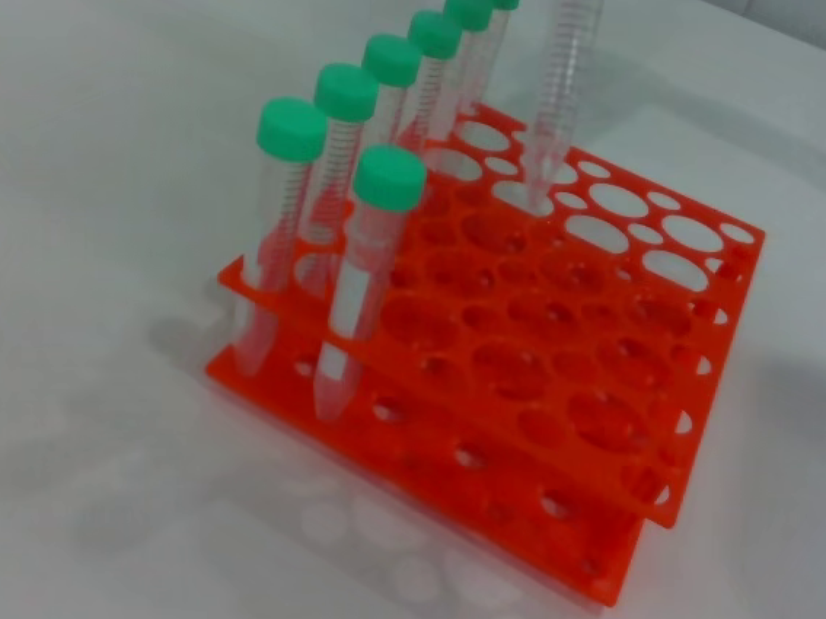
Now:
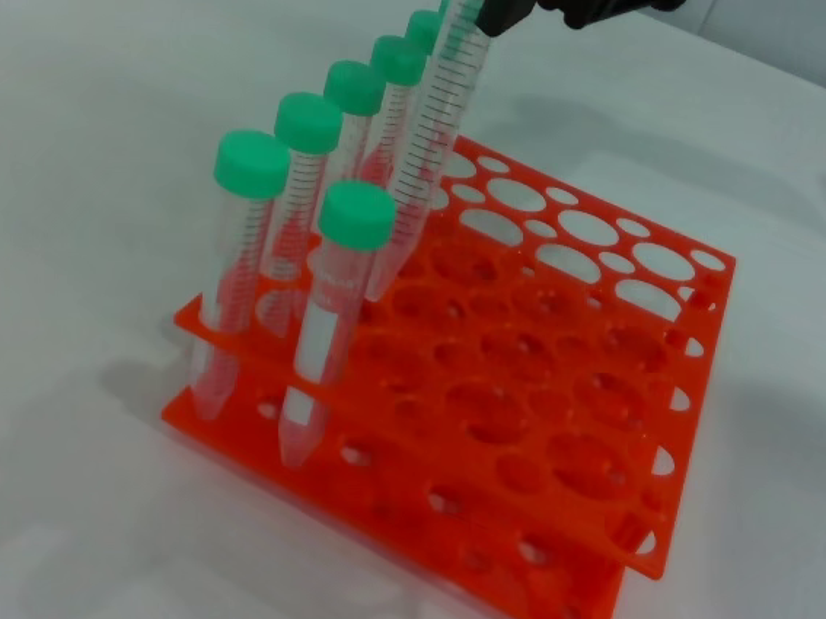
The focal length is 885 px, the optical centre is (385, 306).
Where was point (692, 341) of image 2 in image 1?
[719, 311]
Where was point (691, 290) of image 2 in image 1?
[719, 262]
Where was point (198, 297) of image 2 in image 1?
[240, 258]
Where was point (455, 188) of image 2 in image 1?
[488, 161]
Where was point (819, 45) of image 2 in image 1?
out of view
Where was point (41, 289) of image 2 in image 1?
[93, 251]
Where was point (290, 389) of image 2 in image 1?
[325, 345]
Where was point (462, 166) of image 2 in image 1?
[496, 140]
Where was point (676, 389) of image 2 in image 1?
[699, 356]
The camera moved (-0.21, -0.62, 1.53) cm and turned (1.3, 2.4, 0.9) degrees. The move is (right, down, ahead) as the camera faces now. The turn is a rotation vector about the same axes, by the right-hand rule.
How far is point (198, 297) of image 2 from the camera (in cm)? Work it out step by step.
In image 1: (240, 258)
Lens distortion: small
With the camera's turn undone = (240, 258) rotated by (-1.3, -2.4, -0.9) degrees = (201, 280)
Shift in y = 280 - 297 = -17 px
Pixels from centre = 280 - 306 = -26 px
Depth = (focal length * move down - pixels from centre * move ahead) / shift = (885 * (-0.62) - (-26) * 1.53) / (-17) = (-548.7 - (-39.78)) / (-17) = -508.92 / (-17) = 29.9 cm
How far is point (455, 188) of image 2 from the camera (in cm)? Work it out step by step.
In image 1: (488, 161)
Lens distortion: small
With the camera's turn undone = (488, 161) rotated by (-1.3, -2.4, -0.9) degrees = (448, 181)
Shift in x = 448 - 455 = -7 px, too small to triangulate
Estimated depth: about 41.7 cm
